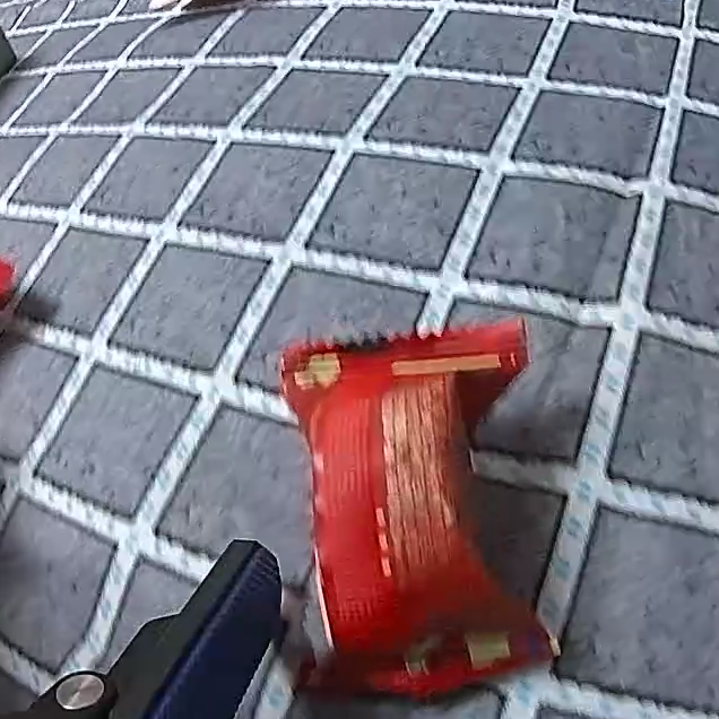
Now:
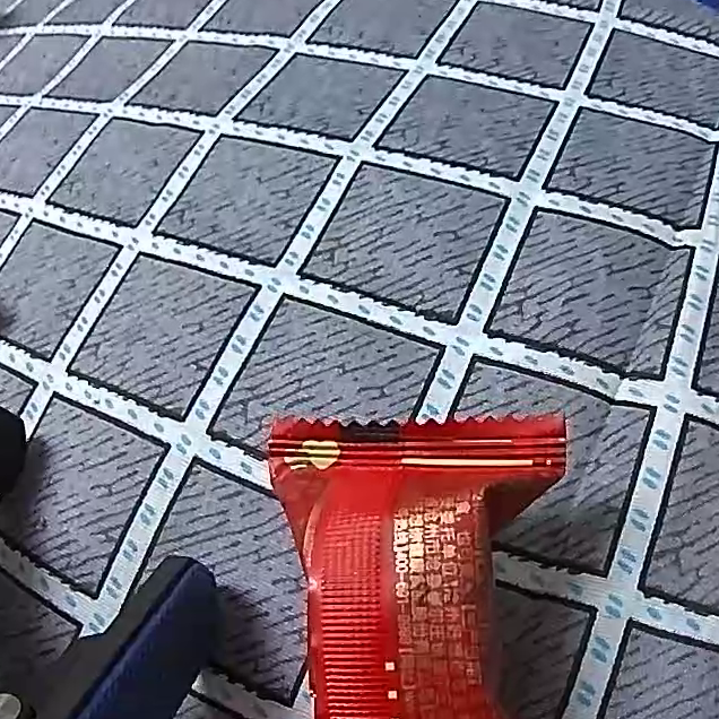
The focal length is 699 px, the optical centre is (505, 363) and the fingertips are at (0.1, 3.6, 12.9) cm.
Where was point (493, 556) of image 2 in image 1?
[473, 450]
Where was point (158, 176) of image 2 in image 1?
[179, 180]
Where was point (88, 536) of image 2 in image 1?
[129, 473]
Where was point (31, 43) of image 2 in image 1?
[53, 81]
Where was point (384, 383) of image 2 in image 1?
[379, 324]
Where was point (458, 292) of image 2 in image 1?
[439, 248]
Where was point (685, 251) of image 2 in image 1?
[635, 198]
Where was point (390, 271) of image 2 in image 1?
[381, 237]
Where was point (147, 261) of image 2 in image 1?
[173, 249]
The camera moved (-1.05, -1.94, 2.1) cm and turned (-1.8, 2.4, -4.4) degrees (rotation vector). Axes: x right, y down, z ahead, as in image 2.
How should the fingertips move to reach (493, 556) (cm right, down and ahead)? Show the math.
Same point in image 1: (473, 450)
Lens distortion: small
Corrected for the turn = (473, 450) rotated by (1.8, -2.4, 4.4) degrees = (438, 424)
Parallax in y = 424 − 556 = -132 px
Pixels from centre = 424 − 363 = 61 px
Depth = (focal length × move down − pixels from centre × move ahead) ÷ parallax = (699 × (-1.94) − 61 × 2.1) ÷ (-132) = (-1356.06 − 128.1) ÷ (-132) = -1484.16 ÷ (-132) = 11.2 cm
Right of the camera = (x − centre x) × depth ÷ focal length = (493 − 505) × 11.2 ÷ 699 = -0.2 cm
Down from the camera = (y − centre y) × depth ÷ focal length = (556 − 363) × 11.2 ÷ 699 = 3.1 cm
Offset = (right, down, depth) − fingertips = (-0.2, 3.1, 11.2) − (0.1, 3.6, 12.9) = (-0.3, -0.5, -1.7) cm
Between the fingers? yes
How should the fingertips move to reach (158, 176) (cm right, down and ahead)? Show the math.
Same point in image 1: (179, 180)
Lens distortion: too large to triangulate
Depth by eye ≈ 15.9 cm
Right of the camera ≈ -8.9 cm
Down from the camera ≈ -4.8 cm
Offset = (right, down, depth) − fingertips = (-8.9, -4.8, 15.9) − (0.1, 3.6, 12.9) = (-9.0, -8.4, 3.0) cm
Between the fingers? no
